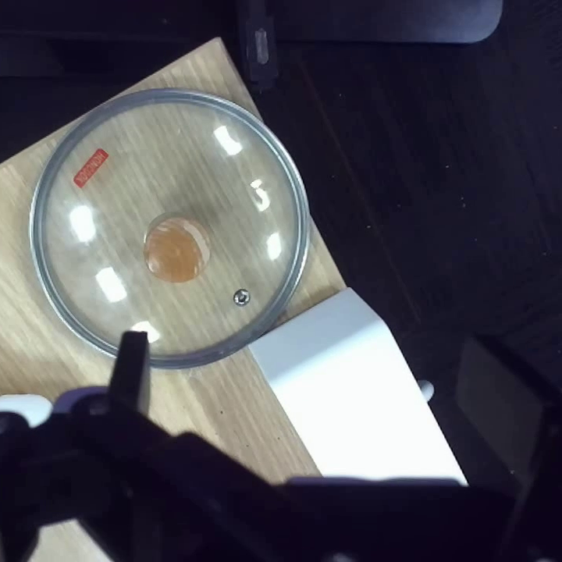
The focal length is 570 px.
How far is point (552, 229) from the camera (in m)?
1.325
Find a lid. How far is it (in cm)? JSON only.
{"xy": [168, 225], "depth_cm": 30.6}
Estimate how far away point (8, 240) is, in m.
0.360
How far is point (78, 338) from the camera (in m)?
0.381
